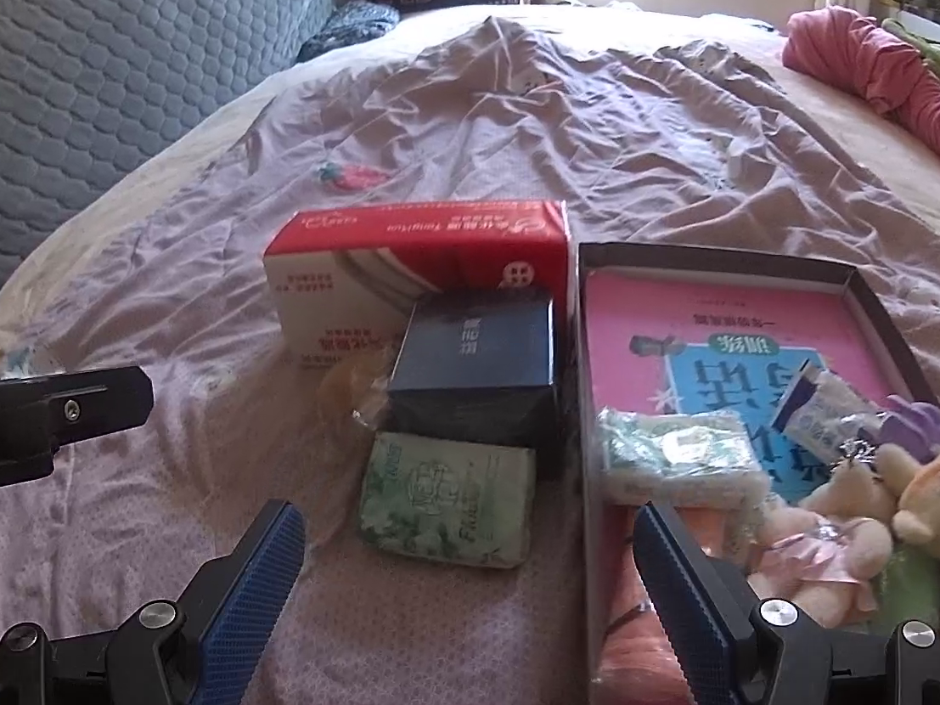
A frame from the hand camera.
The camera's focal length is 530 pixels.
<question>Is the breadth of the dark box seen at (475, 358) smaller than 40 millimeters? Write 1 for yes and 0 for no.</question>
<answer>0</answer>
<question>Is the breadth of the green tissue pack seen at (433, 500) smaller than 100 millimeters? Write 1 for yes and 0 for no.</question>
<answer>1</answer>
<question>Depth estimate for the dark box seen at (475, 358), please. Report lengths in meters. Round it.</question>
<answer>0.24 meters</answer>
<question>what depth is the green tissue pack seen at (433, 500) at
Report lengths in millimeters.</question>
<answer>229 millimeters</answer>
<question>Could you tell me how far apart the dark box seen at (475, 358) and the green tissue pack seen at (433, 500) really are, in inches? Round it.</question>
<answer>3 inches</answer>
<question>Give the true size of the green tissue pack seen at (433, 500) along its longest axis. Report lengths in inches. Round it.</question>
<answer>3 inches</answer>
